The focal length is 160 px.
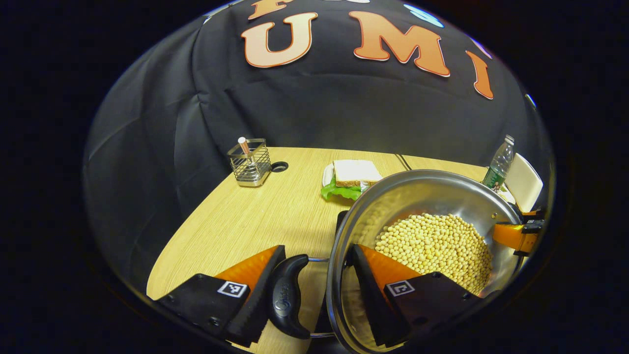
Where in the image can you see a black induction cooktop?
(340, 220)

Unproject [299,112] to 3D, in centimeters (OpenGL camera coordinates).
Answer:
(-5.2, 25.8, -51.1)

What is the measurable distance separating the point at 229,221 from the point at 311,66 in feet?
1.85

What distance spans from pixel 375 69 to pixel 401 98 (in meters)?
0.14

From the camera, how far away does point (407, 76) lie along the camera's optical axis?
33.2 centimetres

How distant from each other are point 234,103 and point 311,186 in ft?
1.64

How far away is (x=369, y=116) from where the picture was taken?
1.527 feet

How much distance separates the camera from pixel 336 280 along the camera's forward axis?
0.283 feet

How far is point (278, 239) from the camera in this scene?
29.1cm

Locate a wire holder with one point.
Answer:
(250, 162)

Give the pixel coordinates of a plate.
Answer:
[328,174]

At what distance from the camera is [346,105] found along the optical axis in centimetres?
45.8

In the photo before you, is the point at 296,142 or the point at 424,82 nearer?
the point at 424,82

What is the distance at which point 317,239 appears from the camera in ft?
0.95

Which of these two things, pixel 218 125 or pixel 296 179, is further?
pixel 218 125

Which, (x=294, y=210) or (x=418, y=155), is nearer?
(x=294, y=210)

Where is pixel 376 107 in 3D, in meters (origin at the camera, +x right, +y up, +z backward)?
(0.203, 0.256, -0.438)

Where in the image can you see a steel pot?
[417,192]

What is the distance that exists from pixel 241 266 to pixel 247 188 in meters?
0.37

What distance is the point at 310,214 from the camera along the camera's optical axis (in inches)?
13.72

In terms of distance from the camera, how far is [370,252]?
112 millimetres
